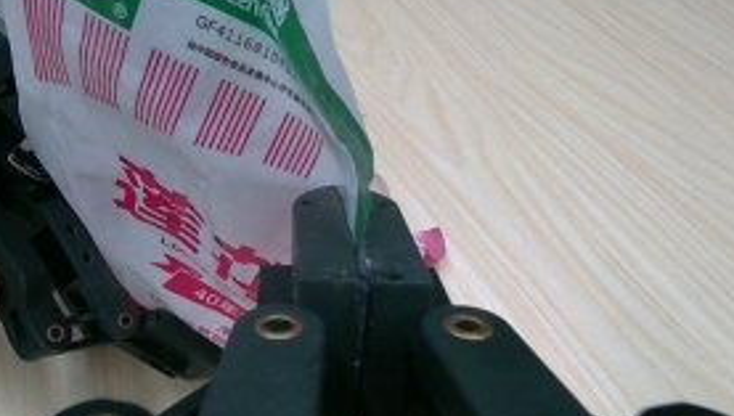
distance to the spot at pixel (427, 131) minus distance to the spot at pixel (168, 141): 21.2 cm
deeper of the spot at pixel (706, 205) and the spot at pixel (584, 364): The spot at pixel (706, 205)
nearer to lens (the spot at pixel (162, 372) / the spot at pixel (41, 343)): The spot at pixel (41, 343)
